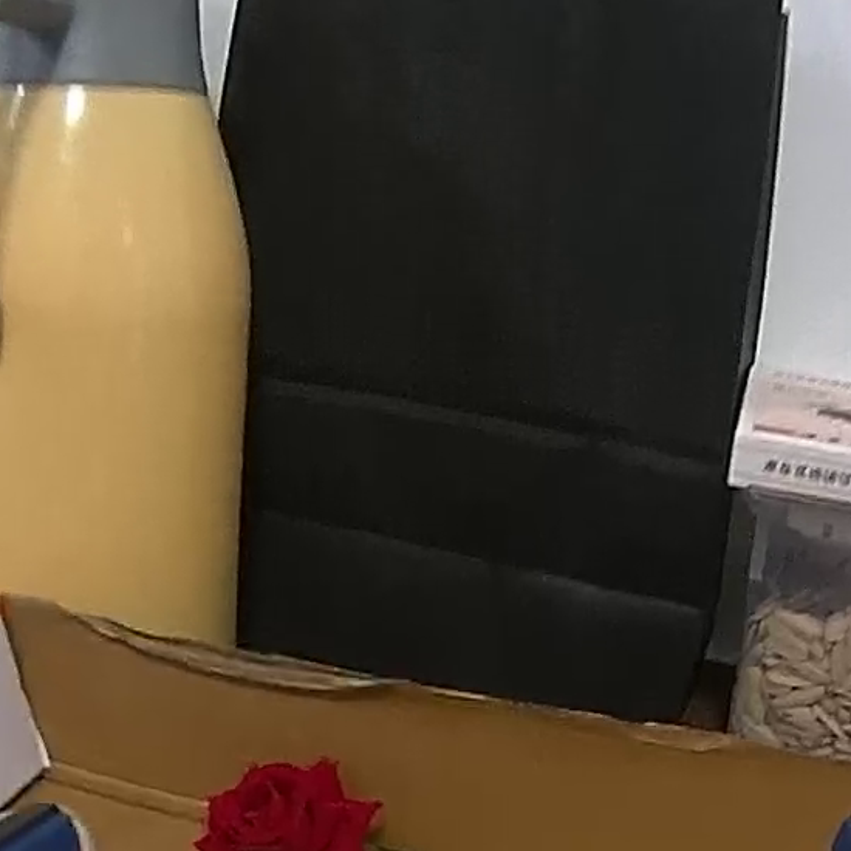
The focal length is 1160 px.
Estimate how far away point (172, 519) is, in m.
0.43
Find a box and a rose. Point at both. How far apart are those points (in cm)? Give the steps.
Box: at (814, 437), depth ≈ 41.1 cm
Rose: at (282, 848), depth ≈ 33.8 cm
Offset across the image ≈ 22.7 cm
Depth offset = 41.1 - 33.8 = 7.3 cm
Straight-line distance = sqrt(offset across the image^2 + depth offset^2) = sqrt(22.7^2 + 7.3^2) = 23.8 cm
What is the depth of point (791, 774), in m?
0.34
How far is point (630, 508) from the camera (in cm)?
47.4
